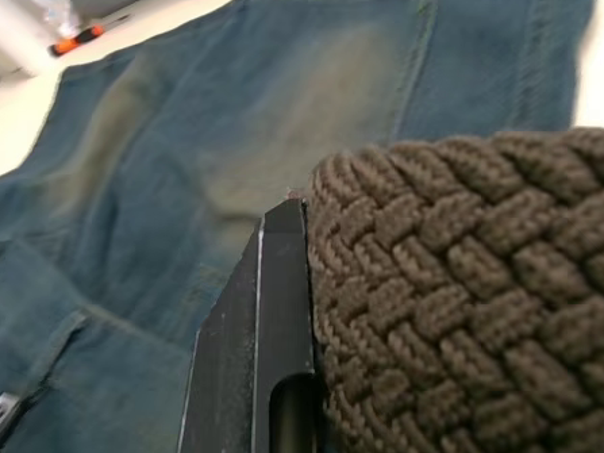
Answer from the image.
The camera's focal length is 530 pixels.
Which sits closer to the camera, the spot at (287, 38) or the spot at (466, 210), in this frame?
spot at (466, 210)

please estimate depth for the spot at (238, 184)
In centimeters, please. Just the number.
31.9

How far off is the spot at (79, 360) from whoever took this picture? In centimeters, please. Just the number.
30.2

